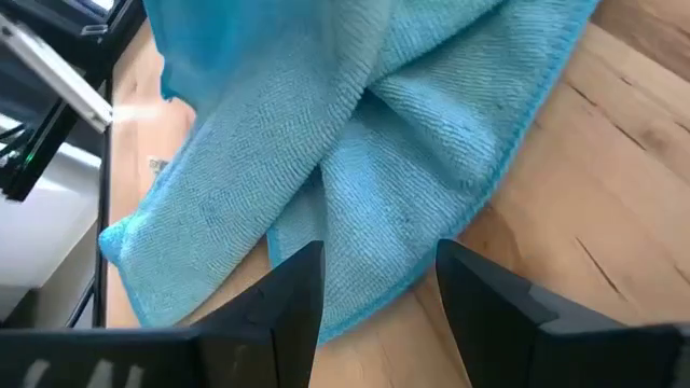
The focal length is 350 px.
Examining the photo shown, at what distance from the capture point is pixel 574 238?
89 millimetres

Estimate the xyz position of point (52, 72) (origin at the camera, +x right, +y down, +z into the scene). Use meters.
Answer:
(-0.314, -0.130, 0.365)

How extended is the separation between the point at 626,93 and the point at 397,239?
0.242 ft

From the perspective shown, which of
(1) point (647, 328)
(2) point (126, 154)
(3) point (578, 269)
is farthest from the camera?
(2) point (126, 154)

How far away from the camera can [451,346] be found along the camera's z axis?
0.100 metres

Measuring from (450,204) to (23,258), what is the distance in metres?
2.944

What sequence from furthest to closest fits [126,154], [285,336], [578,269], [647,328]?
[126,154] → [578,269] → [285,336] → [647,328]

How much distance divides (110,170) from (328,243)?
0.291 meters

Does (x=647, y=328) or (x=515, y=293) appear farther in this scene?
(x=515, y=293)

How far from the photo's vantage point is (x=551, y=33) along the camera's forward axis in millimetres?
100

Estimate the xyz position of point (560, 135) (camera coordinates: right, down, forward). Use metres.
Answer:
(0.059, -0.017, 0.097)

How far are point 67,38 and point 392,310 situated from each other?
532 millimetres

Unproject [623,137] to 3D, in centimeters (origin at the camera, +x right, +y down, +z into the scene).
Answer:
(7.0, -1.5, 8.9)

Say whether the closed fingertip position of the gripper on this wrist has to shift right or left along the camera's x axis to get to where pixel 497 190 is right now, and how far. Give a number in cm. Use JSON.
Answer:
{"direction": "right", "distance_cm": 3.3}

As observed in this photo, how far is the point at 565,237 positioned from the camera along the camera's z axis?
9.0 centimetres

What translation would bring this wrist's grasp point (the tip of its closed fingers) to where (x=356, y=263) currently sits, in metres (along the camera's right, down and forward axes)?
(-0.008, 0.004, 0.004)

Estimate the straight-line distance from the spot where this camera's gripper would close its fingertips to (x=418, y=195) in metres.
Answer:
0.022

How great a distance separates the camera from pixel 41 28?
1.329ft

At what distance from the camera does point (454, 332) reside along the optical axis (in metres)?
0.091

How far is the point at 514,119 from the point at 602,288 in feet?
0.164

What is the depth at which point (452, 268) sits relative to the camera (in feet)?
0.298

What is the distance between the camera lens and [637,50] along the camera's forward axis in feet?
0.301

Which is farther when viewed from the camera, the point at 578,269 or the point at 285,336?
the point at 578,269

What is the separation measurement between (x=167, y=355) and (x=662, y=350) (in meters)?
0.052

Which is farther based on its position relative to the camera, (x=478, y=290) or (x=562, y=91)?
(x=562, y=91)

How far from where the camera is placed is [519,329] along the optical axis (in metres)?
0.062

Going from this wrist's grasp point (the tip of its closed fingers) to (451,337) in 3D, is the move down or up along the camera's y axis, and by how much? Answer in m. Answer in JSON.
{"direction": "down", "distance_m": 0.023}
